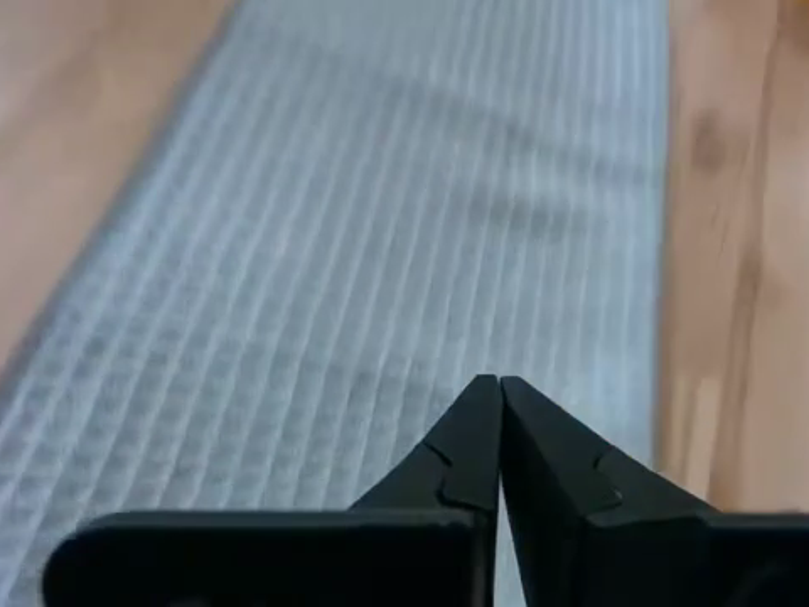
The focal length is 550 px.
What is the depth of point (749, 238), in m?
0.235
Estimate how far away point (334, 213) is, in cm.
18.0
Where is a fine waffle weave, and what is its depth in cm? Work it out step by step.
Location: (369, 220)
Edge pixels: (53, 303), (654, 303)
Span in the image = 654 - 53 = 601 px
Real span ~ 19.3 cm
Depth = focal length * real span / span in the image = 550 * 19.3 / 601 = 17.7 cm
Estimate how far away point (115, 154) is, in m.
0.165
